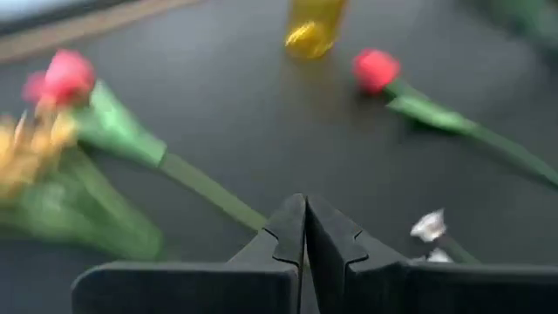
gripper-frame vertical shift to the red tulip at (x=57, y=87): up by 3.0 cm
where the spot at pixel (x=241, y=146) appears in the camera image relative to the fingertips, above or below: above
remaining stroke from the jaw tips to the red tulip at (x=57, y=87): 16.7 cm
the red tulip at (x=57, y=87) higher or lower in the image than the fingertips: higher
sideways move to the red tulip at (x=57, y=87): left by 21.6 cm
